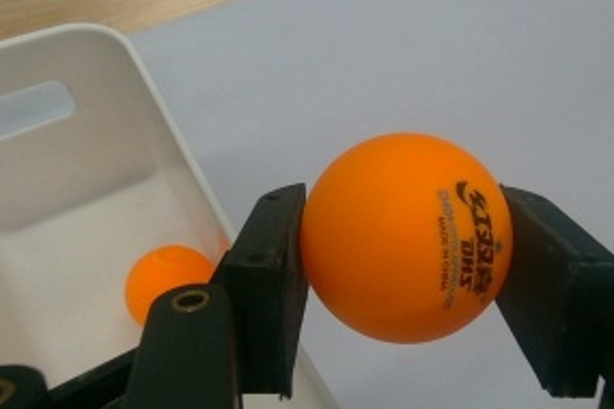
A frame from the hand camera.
Give me the range from the camera to the orange ping-pong ball seen at (401,237). (in mm) Just the number.
=> 82
Looking at the orange ping-pong ball seen at (401,237), how wide is it (mm)? Just the number.
=> 41
